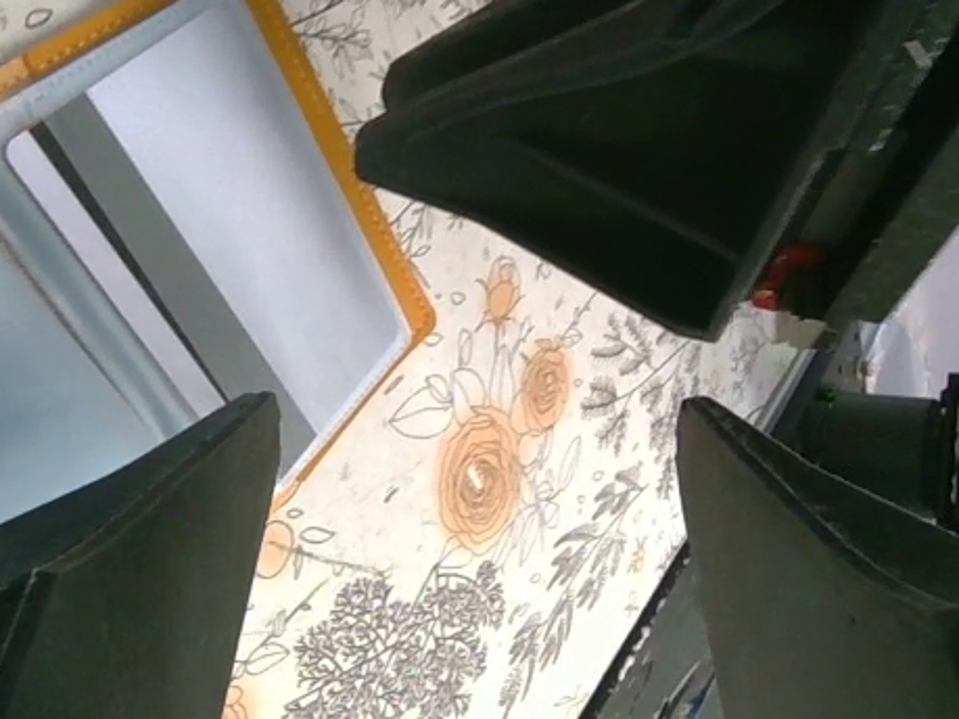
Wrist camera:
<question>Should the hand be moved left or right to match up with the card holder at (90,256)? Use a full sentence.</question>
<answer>Relative to my fingers, the card holder at (90,256) is on my left.</answer>
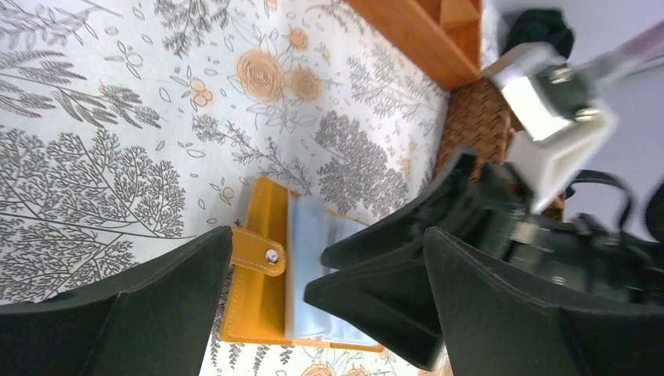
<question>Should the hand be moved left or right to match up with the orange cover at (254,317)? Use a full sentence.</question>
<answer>Relative to my fingers, the orange cover at (254,317) is on my left.</answer>
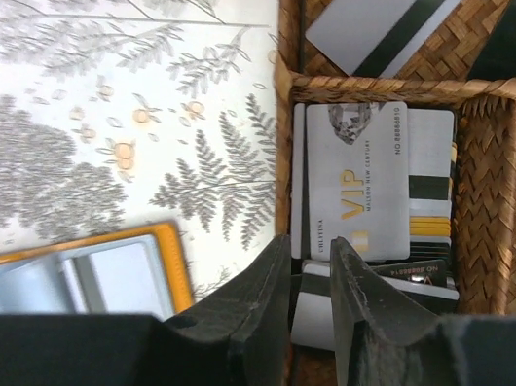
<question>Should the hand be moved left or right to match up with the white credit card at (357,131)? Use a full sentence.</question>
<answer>Relative to my fingers, the white credit card at (357,131) is on my right.</answer>
